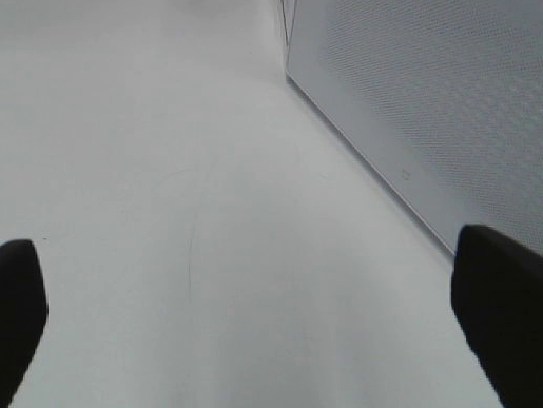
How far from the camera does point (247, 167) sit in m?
0.46

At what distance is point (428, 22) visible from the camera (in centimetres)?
34.0

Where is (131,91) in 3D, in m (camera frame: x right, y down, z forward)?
(-0.141, -0.113, 0.511)

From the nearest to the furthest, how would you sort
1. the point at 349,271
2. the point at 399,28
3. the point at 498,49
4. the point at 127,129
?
the point at 498,49 → the point at 399,28 → the point at 349,271 → the point at 127,129

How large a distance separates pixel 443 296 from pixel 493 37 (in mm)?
192

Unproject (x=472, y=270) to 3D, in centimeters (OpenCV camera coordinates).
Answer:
(4.4, 1.4, 11.8)

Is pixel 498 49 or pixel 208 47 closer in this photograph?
pixel 498 49

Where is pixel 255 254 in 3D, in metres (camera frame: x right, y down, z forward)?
(-0.012, 0.039, 0.410)

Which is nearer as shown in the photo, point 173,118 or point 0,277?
point 0,277

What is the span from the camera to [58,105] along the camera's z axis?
0.49 m

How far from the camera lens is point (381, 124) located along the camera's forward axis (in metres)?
0.43

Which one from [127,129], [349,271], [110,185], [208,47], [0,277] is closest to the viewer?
[0,277]

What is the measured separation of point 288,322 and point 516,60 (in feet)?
0.73

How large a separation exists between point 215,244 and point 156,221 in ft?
0.17

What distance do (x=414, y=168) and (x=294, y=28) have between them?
178 millimetres

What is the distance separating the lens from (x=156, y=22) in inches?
22.85

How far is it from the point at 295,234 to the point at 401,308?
9.6 centimetres

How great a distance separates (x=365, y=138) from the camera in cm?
45.5

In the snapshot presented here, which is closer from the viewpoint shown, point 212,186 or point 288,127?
point 212,186

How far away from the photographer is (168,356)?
0.36 meters

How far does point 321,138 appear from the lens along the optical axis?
1.608 ft

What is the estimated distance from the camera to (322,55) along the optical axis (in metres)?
0.46

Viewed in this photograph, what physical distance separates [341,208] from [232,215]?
92 millimetres
